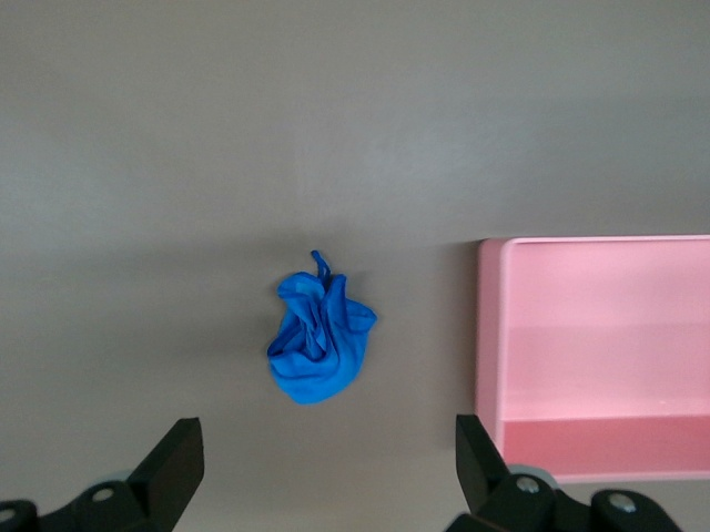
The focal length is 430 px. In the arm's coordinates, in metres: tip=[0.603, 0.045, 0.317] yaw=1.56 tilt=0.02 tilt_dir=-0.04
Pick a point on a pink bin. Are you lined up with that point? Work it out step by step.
Pink bin: at (592, 387)
Spot straight below the gripper: (345, 286)
Offset right in the picture ≈ 0.287 m
Offset up in the picture ≈ -0.129 m
Picture right, in the arm's axes = (cos(yaw), sin(yaw)) = (cos(1.56), sin(1.56)) = (0.011, 1.000)
Picture up, in the arm's axes = (-sin(yaw), cos(yaw)) = (-1.000, 0.011)
Move = offset right * picture right + offset up * picture up = 0.287 * (0.011, 1.000) + (-0.129) * (-1.000, 0.011) = (0.132, 0.286) m
Target = tip + move = (0.603, 0.045) + (0.132, 0.286) = (0.735, 0.331) m
Distance to move = sqrt(0.132^2 + 0.286^2) = 0.315 m
Lined up (within 0.02 m)? 0.315 >= 0.02, so no
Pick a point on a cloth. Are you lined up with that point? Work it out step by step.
Cloth: at (316, 351)
Spot straight below the gripper: (345, 286)
Offset right in the picture ≈ -0.030 m
Offset up in the picture ≈ -0.066 m
Picture right, in the arm's axes = (cos(yaw), sin(yaw)) = (cos(1.56), sin(1.56)) = (0.011, 1.000)
Picture up, in the arm's axes = (-sin(yaw), cos(yaw)) = (-1.000, 0.011)
Move = offset right * picture right + offset up * picture up = -0.030 * (0.011, 1.000) + (-0.066) * (-1.000, 0.011) = (0.066, -0.031) m
Target = tip + move = (0.603, 0.045) + (0.066, -0.031) = (0.669, 0.014) m
Distance to move = sqrt(0.066^2 + (-0.031)^2) = 0.073 m
Lined up (within 0.02 m)? 0.073 >= 0.02, so no
